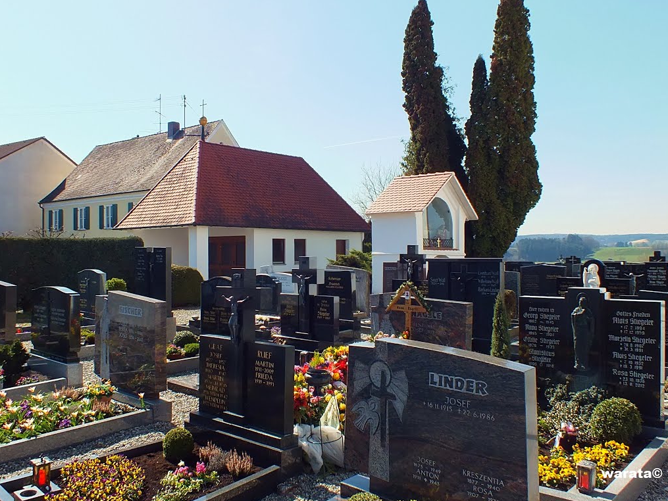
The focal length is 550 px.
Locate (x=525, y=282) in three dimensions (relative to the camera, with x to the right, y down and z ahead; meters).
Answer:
(5.63, 0.94, 16.12)

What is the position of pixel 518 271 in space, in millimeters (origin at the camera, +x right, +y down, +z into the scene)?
(5581, 645, 16544)

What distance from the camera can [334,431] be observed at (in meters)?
5.91

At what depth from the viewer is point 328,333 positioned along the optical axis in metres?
10.9

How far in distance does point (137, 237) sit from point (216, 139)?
13.4 metres

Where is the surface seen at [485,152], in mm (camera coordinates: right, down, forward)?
(7872, -5117, 28511)

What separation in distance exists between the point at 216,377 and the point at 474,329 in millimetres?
5932

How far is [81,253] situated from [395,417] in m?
17.4

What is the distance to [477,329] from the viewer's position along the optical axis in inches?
421

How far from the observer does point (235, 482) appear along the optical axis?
5.16m

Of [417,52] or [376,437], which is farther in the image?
[417,52]

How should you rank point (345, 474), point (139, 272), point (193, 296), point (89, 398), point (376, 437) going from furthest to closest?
point (193, 296)
point (139, 272)
point (89, 398)
point (345, 474)
point (376, 437)

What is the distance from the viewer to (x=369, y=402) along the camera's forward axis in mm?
4613

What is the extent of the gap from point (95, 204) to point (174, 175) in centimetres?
921

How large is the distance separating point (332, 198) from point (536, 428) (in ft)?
87.0

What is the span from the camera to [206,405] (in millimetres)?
6477

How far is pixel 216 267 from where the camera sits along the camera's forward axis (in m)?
24.4

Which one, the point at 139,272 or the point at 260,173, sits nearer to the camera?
the point at 139,272

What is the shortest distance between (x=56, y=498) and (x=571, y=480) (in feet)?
14.7

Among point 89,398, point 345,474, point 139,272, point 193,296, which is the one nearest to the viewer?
point 345,474

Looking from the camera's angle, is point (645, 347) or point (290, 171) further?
point (290, 171)

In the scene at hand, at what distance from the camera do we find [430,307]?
8.89 m

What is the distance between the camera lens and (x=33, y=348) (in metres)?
9.96
